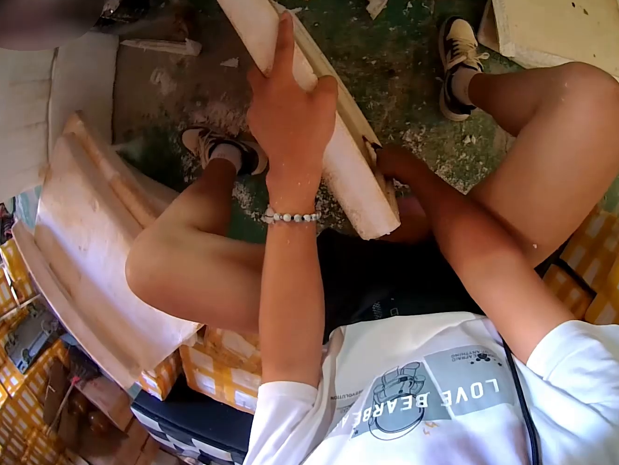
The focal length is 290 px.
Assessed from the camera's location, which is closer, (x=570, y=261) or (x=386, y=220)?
(x=386, y=220)

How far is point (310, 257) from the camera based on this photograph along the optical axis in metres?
0.318

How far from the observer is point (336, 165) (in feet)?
1.047

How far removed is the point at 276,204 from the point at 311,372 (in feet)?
0.688

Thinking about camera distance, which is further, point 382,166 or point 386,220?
point 382,166

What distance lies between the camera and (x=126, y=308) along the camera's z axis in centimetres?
61.4

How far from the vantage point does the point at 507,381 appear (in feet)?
0.636

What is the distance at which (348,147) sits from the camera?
0.305 metres

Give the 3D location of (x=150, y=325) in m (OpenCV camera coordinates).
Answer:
(-0.418, 0.235, 0.631)

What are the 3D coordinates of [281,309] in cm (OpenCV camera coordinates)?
(-3.3, 8.8, 31.9)

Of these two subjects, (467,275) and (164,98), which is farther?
(164,98)

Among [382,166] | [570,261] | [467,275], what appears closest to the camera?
[467,275]

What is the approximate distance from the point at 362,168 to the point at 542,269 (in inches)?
33.50

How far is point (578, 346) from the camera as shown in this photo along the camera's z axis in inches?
5.91

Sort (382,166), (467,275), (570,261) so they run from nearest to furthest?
(467,275), (382,166), (570,261)

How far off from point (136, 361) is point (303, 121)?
2.830ft

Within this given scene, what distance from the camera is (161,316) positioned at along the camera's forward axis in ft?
2.026

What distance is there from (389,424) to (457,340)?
125 millimetres

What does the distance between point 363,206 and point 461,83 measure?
42.2cm

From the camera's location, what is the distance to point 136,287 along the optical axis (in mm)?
339

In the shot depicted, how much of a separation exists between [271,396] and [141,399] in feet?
4.590

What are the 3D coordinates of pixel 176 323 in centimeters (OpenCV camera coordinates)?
(-33.0, 21.8, 61.9)

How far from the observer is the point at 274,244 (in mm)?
313
